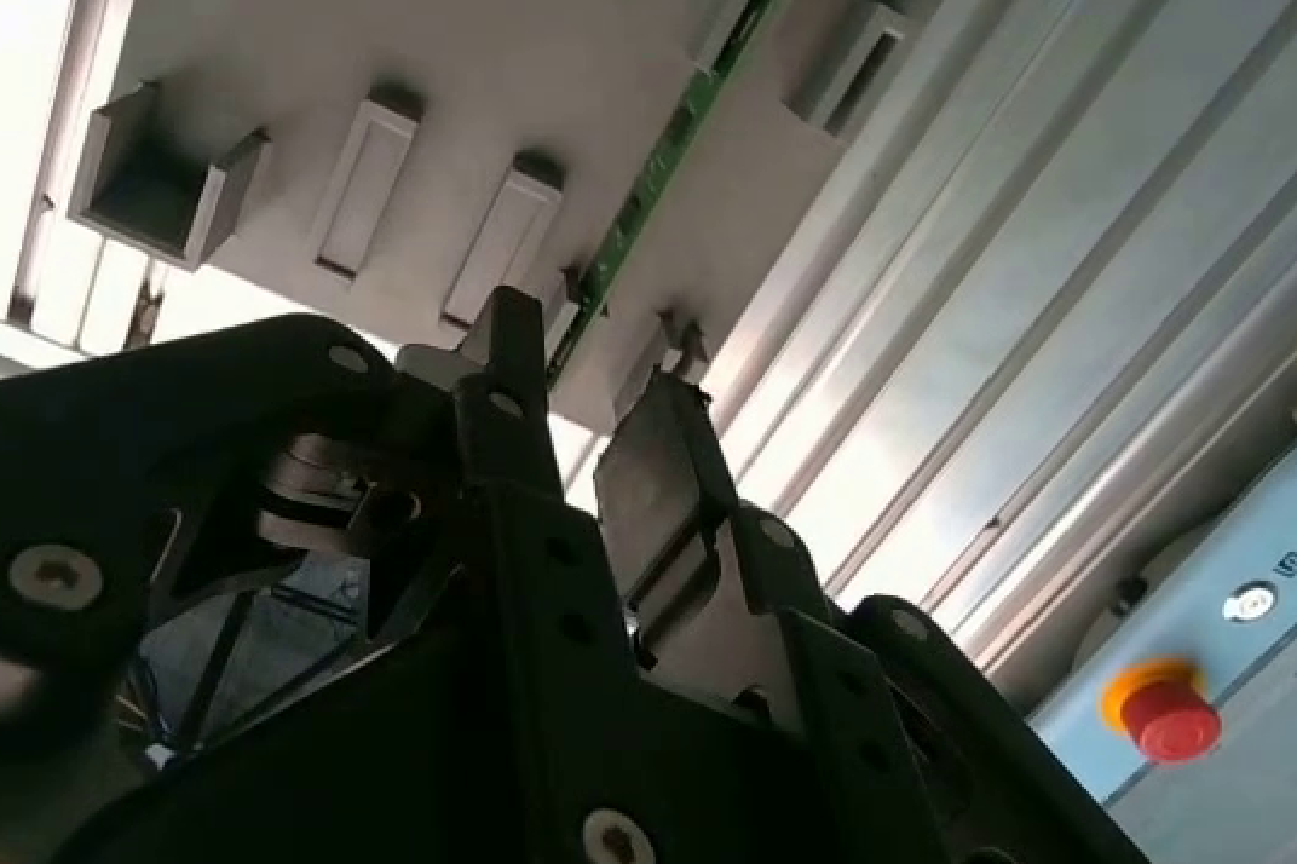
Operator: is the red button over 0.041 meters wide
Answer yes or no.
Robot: no
